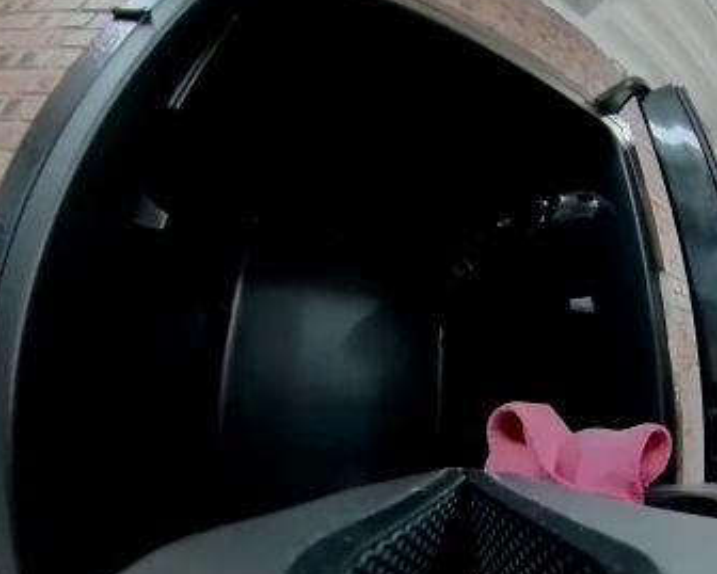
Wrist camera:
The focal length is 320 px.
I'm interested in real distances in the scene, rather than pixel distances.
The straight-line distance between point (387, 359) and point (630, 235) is 33 cm.
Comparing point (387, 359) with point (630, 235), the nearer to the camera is point (630, 235).
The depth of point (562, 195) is 23 cm.
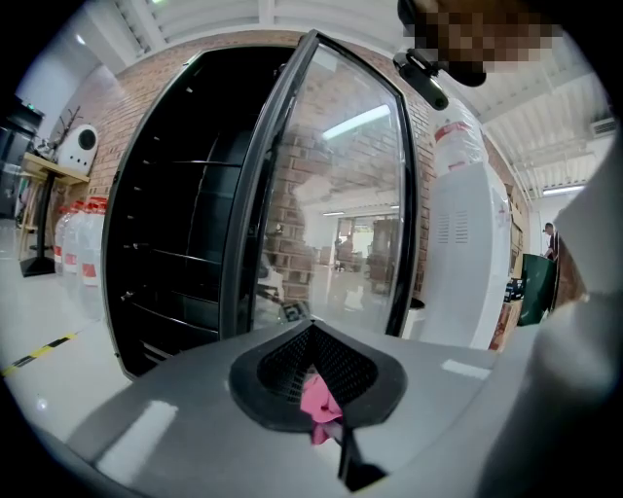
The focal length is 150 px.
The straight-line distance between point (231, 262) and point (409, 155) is 47 cm.
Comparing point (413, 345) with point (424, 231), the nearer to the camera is point (413, 345).
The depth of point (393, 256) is 32 cm.
